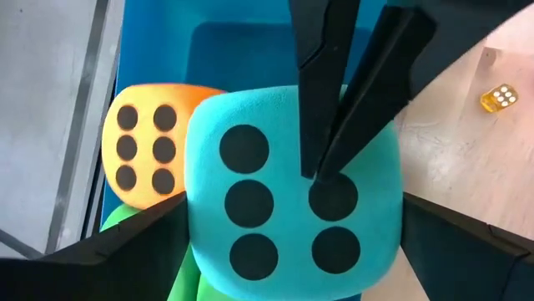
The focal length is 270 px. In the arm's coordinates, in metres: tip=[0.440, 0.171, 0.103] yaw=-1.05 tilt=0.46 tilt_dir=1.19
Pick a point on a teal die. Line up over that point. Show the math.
Teal die: at (295, 237)
Spot straight below the gripper: (294, 200)
Offset right in the picture ~ 0.003 m
Offset up in the picture ~ -0.011 m
Picture right, in the arm's axes = (cos(yaw), sin(yaw)) = (cos(-1.05), sin(-1.05)) = (0.498, -0.867)
Picture up, in the arm's axes = (-sin(yaw), cos(yaw)) = (0.867, 0.498)
Move = offset right * picture right + offset up * picture up = 0.003 * (0.498, -0.867) + (-0.011) * (0.867, 0.498) = (-0.008, -0.008) m
New position = tip + move = (0.440, 0.171) + (-0.008, -0.008) = (0.432, 0.163) m
Length of the move = sqrt((-0.008)**2 + (-0.008)**2) = 0.011 m
Already lined up (within 0.02 m)? 0.011 < 0.02, so yes
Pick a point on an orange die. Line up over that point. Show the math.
Orange die: at (501, 97)
Spot straight below the gripper: (294, 200)
Offset right in the picture ~ 0.114 m
Offset up in the picture ~ 0.054 m
Picture right, in the arm's axes = (cos(yaw), sin(yaw)) = (cos(-1.05), sin(-1.05)) = (0.498, -0.867)
Picture up, in the arm's axes = (-sin(yaw), cos(yaw)) = (0.867, 0.498)
Move = offset right * picture right + offset up * picture up = 0.114 * (0.498, -0.867) + 0.054 * (0.867, 0.498) = (0.104, -0.072) m
New position = tip + move = (0.440, 0.171) + (0.104, -0.072) = (0.544, 0.099) m
Length of the move = sqrt(0.104**2 + (-0.072)**2) = 0.126 m
Already lined up (within 0.02 m)? 0.126 >= 0.02, so no
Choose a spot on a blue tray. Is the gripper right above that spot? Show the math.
Blue tray: at (212, 43)
Spot straight below the gripper: (294, 200)
Offset right in the picture ~ -0.098 m
Offset up in the picture ~ 0.119 m
Picture right, in the arm's axes = (cos(yaw), sin(yaw)) = (cos(-1.05), sin(-1.05)) = (0.498, -0.867)
Picture up, in the arm's axes = (-sin(yaw), cos(yaw)) = (0.867, 0.498)
Move = offset right * picture right + offset up * picture up = -0.098 * (0.498, -0.867) + 0.119 * (0.867, 0.498) = (0.054, 0.144) m
New position = tip + move = (0.440, 0.171) + (0.054, 0.144) = (0.494, 0.315) m
Length of the move = sqrt(0.054**2 + 0.144**2) = 0.154 m
Lined up (within 0.02 m)? 0.154 >= 0.02, so no
